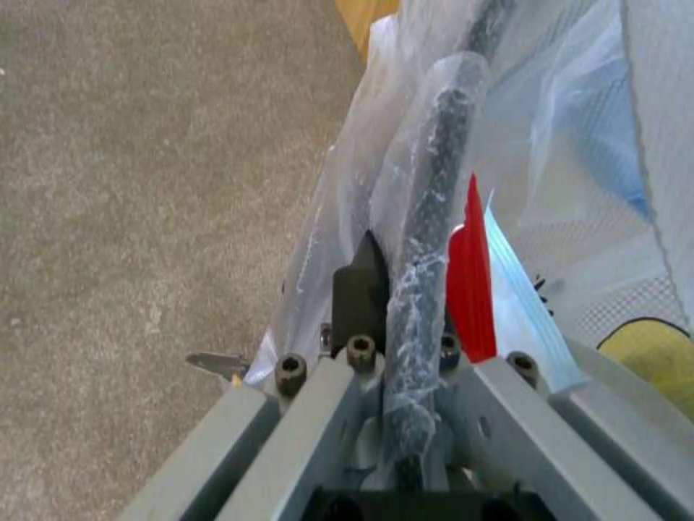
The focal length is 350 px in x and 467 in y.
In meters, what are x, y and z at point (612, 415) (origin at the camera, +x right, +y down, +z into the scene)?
(0.056, 0.024, 0.073)

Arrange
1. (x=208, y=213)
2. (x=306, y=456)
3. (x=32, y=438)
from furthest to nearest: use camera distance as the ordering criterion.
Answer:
(x=208, y=213), (x=32, y=438), (x=306, y=456)

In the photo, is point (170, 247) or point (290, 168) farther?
point (290, 168)

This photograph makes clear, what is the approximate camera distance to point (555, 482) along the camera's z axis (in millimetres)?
65

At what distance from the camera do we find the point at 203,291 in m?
0.410

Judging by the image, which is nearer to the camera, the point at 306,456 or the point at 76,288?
the point at 306,456

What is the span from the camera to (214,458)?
0.070 meters

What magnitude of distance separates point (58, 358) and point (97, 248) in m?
0.094

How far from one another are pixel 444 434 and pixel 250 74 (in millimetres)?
524

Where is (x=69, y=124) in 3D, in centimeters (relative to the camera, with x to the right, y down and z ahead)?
(-33.4, -12.6, 42.2)

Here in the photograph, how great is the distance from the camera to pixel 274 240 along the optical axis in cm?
45.6

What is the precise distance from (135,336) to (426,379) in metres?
0.375

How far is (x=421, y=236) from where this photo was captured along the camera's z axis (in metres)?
0.096

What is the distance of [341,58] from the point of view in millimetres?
593

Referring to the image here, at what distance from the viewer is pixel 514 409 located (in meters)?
0.077

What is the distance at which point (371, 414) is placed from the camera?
9.8 centimetres

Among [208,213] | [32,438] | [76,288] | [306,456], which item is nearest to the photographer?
[306,456]

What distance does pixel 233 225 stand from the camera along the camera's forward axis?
445 mm

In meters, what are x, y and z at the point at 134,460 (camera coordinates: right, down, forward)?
(-0.206, 0.144, 0.341)

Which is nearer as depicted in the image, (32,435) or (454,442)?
(454,442)

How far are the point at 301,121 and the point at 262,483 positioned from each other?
504 millimetres

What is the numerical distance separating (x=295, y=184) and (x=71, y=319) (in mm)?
280

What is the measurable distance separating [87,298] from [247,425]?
38.7cm
